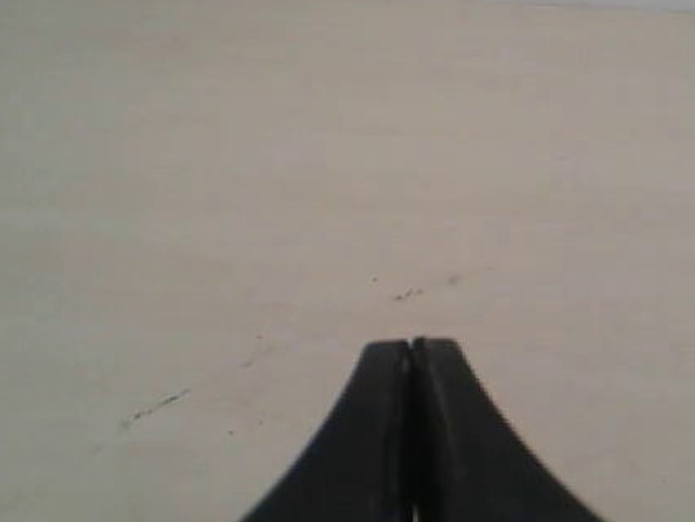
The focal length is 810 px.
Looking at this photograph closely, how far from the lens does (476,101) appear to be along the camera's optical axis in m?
0.522

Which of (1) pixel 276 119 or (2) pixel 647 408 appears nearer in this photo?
(2) pixel 647 408

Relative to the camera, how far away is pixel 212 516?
30.2 cm

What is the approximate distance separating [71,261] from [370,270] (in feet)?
0.473

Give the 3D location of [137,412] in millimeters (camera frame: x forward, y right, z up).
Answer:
(337, -82, -59)

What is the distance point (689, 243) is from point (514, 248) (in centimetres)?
9.1

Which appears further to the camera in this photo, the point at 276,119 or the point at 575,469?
the point at 276,119

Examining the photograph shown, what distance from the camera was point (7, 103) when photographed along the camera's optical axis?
20.54 inches

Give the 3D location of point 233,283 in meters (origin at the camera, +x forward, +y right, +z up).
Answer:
(0.392, -0.054, -0.010)

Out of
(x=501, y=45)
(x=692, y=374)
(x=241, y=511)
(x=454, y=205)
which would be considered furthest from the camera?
(x=501, y=45)

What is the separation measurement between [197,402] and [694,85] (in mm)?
397

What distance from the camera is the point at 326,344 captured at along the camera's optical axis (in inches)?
14.23

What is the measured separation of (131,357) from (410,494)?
276 mm

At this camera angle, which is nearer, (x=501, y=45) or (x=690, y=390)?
(x=690, y=390)

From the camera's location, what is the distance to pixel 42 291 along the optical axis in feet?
1.280

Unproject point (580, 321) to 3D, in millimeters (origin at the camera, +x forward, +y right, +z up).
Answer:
(369, 106, -27)

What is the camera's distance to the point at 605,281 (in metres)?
0.389

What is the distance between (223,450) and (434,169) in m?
0.211

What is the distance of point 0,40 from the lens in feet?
1.934

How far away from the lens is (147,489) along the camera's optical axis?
12.22 inches

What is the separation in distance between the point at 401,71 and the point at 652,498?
1.119 feet

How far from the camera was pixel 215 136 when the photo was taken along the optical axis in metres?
0.490

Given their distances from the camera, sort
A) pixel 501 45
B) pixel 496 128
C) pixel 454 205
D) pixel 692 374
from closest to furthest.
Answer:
pixel 692 374 → pixel 454 205 → pixel 496 128 → pixel 501 45
